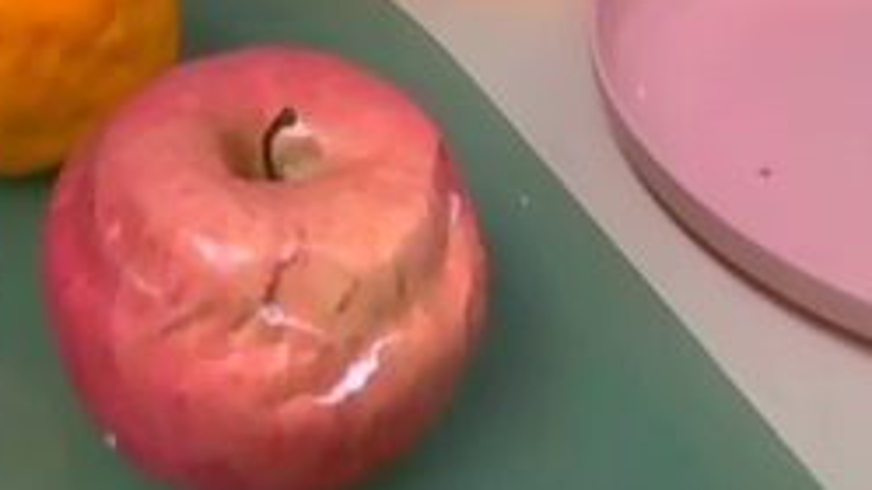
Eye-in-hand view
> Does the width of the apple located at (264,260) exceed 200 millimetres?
No
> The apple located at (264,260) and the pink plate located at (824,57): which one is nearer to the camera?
The apple is the nearer one.
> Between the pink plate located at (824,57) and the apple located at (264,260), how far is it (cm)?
About 22.9 centimetres.
